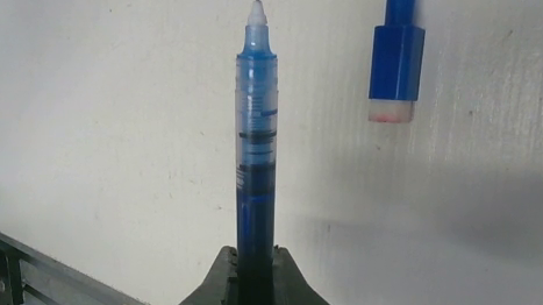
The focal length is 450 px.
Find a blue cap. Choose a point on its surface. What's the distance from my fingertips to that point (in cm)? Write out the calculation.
Where the fingertips would meet: at (257, 259), depth ≈ 14.9 cm
Blue cap: at (398, 40), depth ≈ 13.9 cm
Ahead = object depth − fingertip depth = 13.9 − 14.9 = -1.0 cm
Right of the fingertips ≈ 4.3 cm
Down from the fingertips ≈ -6.9 cm
Straight-line distance = √(ahead² + right² + down²) = √((-1.0)² + 4.3² + (-6.9)²) = 8.2 cm
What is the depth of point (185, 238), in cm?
23.8
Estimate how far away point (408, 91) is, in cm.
14.3
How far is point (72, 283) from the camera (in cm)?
33.3
